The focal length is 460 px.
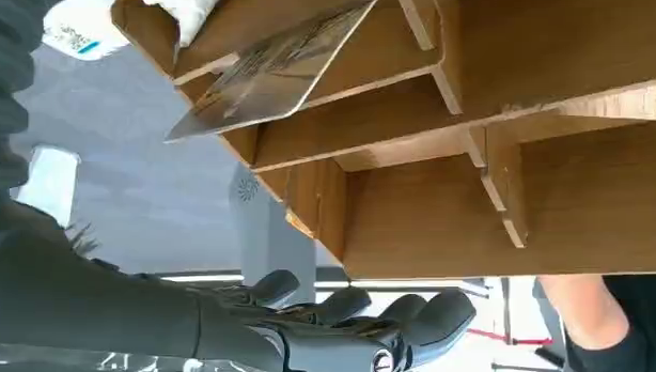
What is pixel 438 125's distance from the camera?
172mm

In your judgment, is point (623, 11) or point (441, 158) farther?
point (441, 158)

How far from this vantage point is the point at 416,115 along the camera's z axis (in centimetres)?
18.1

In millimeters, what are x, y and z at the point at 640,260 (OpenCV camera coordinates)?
(127, 30, 183)

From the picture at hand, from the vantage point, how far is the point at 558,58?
152mm

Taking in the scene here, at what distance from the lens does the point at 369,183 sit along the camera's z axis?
274 millimetres

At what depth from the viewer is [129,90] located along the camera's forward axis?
78.69 inches

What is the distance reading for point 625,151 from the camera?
19.9 cm

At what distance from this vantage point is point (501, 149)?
0.666ft

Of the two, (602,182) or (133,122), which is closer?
(602,182)

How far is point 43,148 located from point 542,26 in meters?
3.131

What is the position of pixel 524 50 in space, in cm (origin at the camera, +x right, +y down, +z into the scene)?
(6.8, -4.7, 16.0)

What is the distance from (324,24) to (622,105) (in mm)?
120

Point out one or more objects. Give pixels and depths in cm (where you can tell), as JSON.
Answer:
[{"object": "brownish card", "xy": [275, 72]}, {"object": "box", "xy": [565, 197], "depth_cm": 20.8}]

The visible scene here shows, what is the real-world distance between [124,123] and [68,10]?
7.473 feet

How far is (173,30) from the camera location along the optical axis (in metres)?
0.199

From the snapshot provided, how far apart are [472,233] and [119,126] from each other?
2.434m
